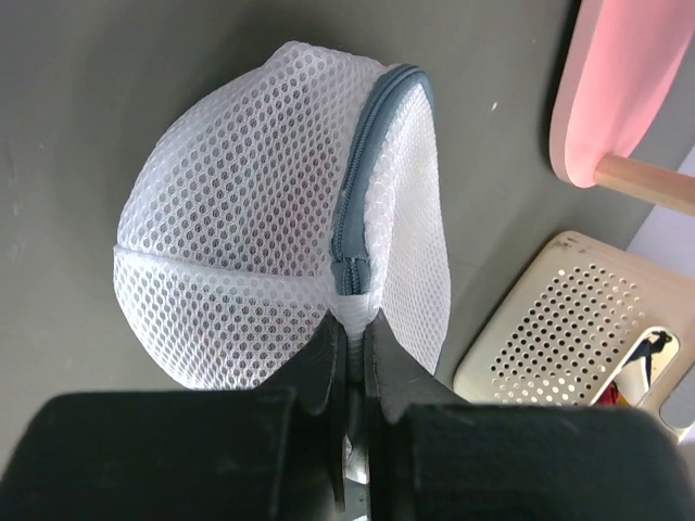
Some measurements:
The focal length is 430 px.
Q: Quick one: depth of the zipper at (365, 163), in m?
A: The depth is 0.131 m.
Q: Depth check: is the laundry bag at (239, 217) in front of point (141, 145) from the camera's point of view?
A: Yes
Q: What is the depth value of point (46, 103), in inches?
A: The depth is 5.9 in.
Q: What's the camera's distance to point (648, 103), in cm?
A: Estimated at 39.7 cm.
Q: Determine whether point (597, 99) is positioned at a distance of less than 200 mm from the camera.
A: No
